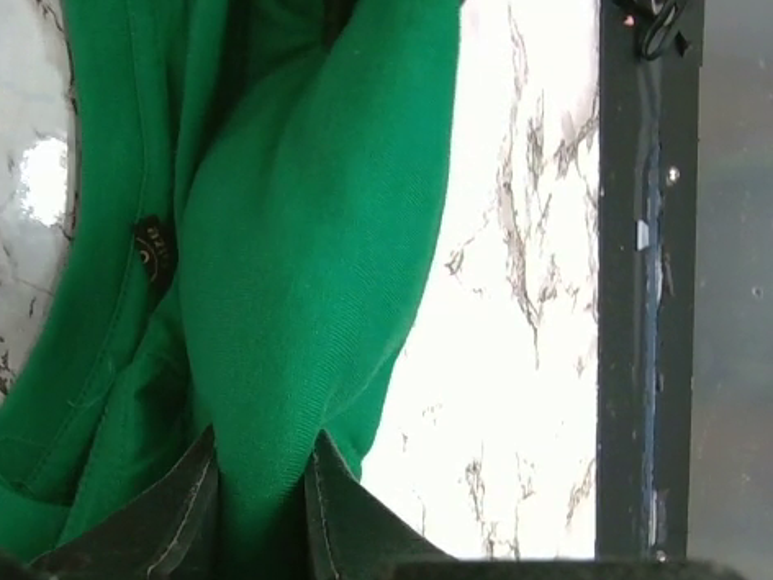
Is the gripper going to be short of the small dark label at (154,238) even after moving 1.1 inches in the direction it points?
Yep.
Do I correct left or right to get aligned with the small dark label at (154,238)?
Left.
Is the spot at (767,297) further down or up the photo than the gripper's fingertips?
Up.
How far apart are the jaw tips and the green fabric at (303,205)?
6 centimeters.
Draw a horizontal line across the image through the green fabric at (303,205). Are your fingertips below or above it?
Below.
